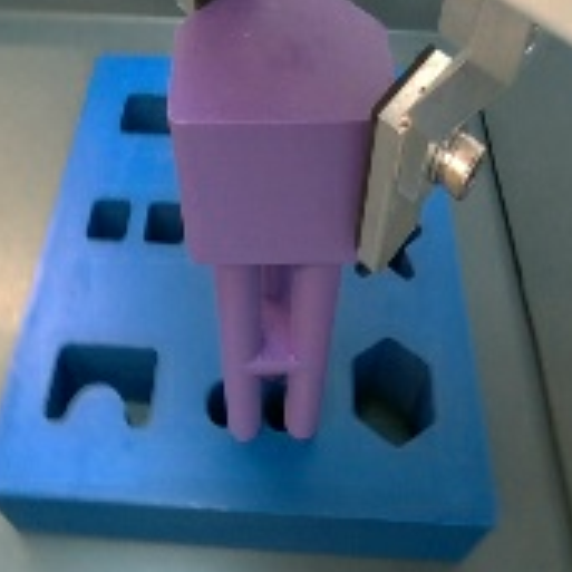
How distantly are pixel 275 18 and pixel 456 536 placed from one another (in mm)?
189

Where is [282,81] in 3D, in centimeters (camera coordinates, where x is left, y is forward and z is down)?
(0.1, 12.5, -3.7)

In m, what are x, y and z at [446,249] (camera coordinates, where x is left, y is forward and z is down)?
(-0.089, 0.292, -0.016)

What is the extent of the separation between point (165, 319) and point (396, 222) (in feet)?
0.534

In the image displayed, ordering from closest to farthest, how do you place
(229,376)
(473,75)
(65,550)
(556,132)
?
(473,75), (229,376), (65,550), (556,132)

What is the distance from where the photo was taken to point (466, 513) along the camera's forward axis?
23.0 centimetres

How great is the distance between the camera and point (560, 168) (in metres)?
0.322

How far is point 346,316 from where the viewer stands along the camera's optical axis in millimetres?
270

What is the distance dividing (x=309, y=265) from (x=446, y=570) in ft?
0.561

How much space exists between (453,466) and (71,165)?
0.244 metres

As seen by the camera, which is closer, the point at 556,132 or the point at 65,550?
the point at 65,550

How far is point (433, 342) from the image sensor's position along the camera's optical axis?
0.266 metres

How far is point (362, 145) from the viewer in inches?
4.87

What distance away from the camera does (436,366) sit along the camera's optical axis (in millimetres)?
260

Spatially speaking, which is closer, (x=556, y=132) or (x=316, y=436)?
(x=316, y=436)

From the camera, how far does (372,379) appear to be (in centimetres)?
28.8

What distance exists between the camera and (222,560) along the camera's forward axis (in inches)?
10.36

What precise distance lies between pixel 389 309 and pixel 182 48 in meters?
0.172

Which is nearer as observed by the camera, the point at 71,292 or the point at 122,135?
the point at 71,292

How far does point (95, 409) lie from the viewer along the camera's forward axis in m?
0.242

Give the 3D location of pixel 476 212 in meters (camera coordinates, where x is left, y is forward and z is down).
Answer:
(-0.134, 0.370, -0.039)

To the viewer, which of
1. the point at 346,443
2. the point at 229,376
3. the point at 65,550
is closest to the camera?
the point at 229,376

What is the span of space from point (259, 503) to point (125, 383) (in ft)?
0.317
